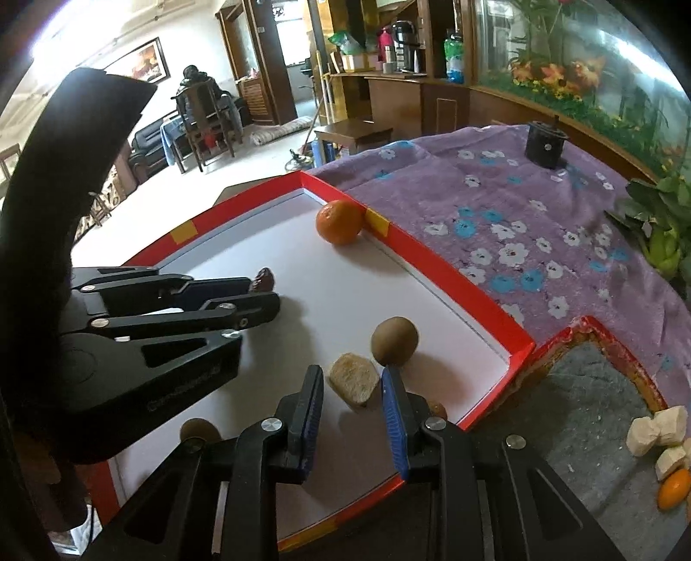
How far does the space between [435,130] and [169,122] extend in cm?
294.4

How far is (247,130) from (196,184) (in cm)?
160.3

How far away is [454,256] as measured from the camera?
190mm

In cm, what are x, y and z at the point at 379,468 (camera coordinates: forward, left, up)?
(10.9, -1.5, -7.6)

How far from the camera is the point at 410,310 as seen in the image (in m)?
0.161

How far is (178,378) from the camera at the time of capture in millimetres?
68

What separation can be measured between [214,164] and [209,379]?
3.196m

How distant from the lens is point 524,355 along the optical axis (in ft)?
0.357

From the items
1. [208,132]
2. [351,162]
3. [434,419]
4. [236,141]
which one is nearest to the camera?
[434,419]

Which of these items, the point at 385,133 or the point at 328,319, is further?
the point at 385,133

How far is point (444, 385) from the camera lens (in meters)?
0.130

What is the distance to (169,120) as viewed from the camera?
2.021 metres

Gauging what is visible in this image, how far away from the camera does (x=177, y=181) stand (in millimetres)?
2360

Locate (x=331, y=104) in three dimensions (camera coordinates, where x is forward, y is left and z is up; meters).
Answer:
(1.574, 0.125, 1.521)

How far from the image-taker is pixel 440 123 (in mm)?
1083

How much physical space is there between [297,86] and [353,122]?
284.9 centimetres

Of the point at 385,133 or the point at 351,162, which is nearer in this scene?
the point at 351,162

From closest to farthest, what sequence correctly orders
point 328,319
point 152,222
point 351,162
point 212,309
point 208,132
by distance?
point 212,309 → point 328,319 → point 351,162 → point 152,222 → point 208,132

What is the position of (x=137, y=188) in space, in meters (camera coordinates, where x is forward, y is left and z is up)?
(2.705, 3.093, 1.749)

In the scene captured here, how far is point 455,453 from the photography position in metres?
0.062

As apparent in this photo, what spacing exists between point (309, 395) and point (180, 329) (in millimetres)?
56

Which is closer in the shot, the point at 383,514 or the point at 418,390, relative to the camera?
the point at 383,514

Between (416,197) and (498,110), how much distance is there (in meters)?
1.175
